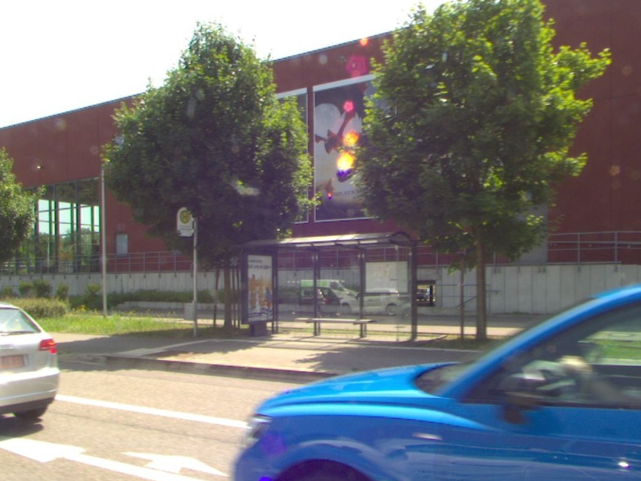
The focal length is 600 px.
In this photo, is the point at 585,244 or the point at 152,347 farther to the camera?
the point at 585,244

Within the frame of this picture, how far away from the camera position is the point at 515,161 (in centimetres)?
1294

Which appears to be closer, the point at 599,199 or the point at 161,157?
the point at 161,157

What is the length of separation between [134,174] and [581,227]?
1674cm

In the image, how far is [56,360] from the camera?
6761 mm

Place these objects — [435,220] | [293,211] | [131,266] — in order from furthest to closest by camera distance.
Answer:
[131,266] → [293,211] → [435,220]

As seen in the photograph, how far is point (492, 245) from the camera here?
14.1 meters

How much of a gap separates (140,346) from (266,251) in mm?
4429

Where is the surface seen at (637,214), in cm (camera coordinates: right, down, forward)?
(1158, -88, 2240)

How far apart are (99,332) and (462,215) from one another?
11.5 metres

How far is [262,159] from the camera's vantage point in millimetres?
15919

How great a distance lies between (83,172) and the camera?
127 feet

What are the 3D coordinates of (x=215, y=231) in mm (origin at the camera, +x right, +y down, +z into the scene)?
(-2976, -230, 16753)

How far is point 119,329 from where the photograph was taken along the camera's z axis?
1820 cm

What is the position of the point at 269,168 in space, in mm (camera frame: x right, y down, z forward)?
(-1373, -1828, 16166)

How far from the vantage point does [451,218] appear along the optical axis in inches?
517

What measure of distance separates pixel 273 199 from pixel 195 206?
220 centimetres

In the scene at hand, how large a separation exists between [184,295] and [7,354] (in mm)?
24380

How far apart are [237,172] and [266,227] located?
1.70 metres

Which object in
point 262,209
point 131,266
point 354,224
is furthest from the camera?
point 131,266

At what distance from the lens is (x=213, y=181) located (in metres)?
16.4

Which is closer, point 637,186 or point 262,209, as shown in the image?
point 262,209

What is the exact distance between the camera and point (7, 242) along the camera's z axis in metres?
25.7
